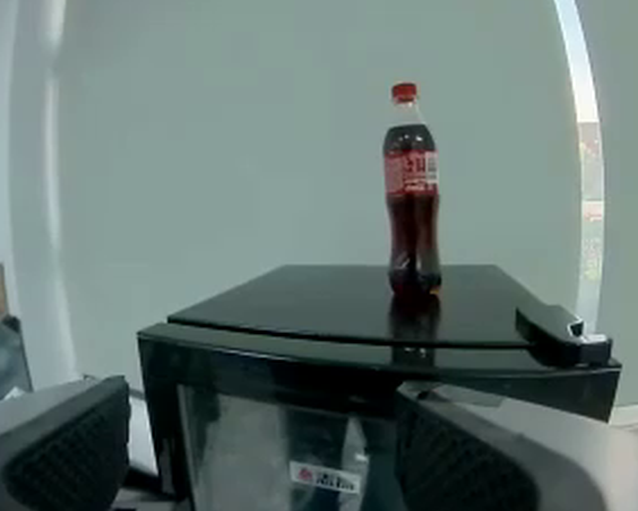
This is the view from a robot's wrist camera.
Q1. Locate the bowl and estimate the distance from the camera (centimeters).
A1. Bowl not found

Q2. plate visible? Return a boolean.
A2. False

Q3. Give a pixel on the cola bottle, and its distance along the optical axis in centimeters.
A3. <415, 188>, 34.4 cm

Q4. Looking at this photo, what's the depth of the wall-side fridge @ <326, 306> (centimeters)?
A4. 35.9 cm

